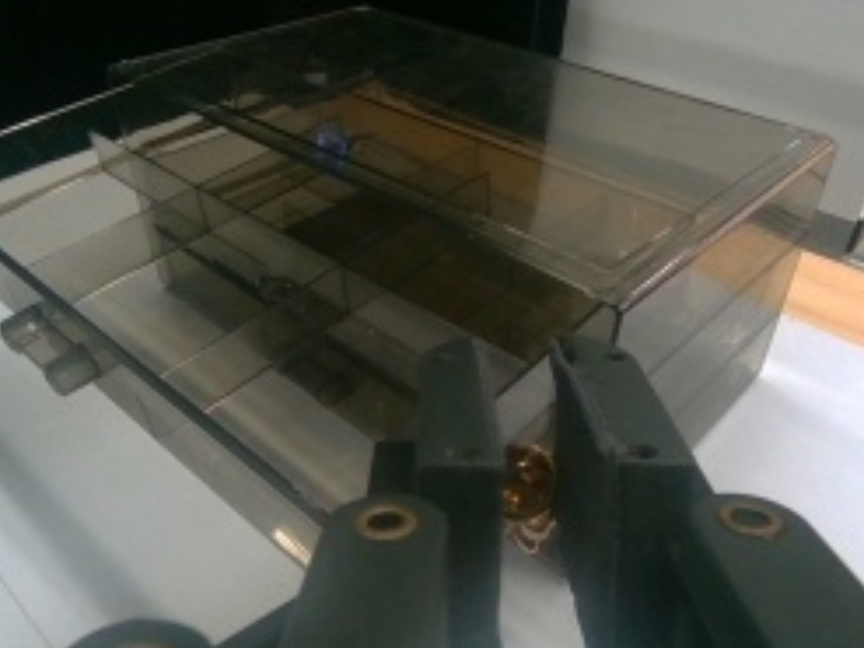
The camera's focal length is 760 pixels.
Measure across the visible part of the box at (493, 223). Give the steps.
Physical size ≈ 23.5 cm
Opposite edges: (40, 364), (795, 130)
Size in the image = √((795 − 40)² + (364 − 130)²) = 790 px
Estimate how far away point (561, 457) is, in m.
0.096
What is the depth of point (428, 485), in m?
0.080
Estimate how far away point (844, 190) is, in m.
1.531
